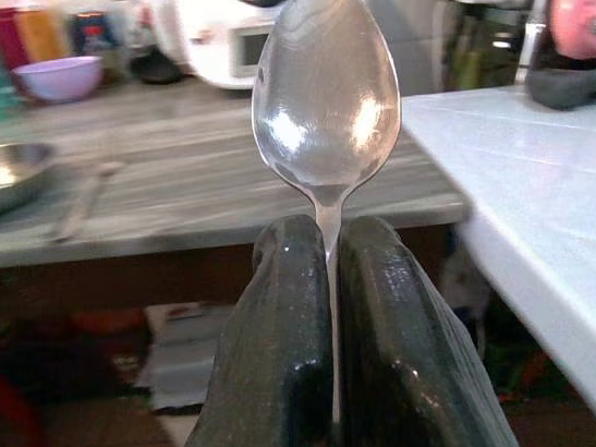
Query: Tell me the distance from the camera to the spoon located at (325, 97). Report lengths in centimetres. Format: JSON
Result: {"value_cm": 12}
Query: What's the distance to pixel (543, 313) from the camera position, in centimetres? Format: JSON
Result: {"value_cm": 25}
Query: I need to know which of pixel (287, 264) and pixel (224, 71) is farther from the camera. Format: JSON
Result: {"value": "pixel (224, 71)"}
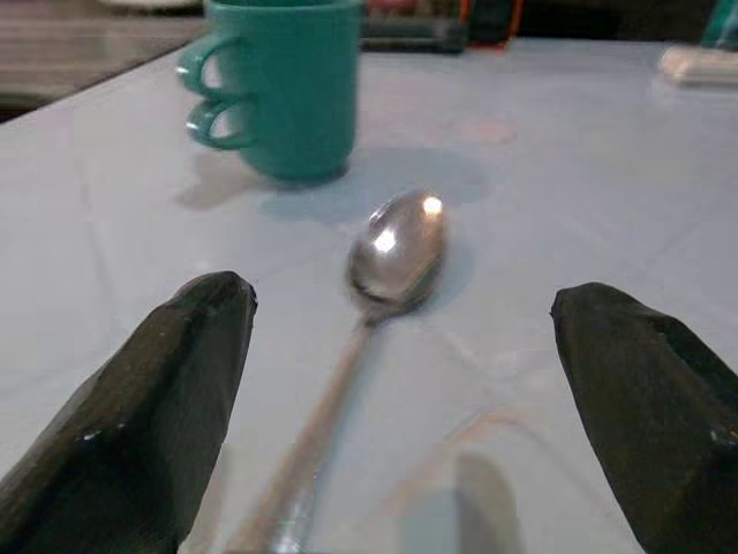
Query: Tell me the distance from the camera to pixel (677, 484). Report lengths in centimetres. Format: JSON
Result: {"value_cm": 6}
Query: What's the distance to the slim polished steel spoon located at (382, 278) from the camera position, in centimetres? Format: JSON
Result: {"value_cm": 18}
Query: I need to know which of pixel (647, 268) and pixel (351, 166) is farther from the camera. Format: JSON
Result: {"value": "pixel (351, 166)"}
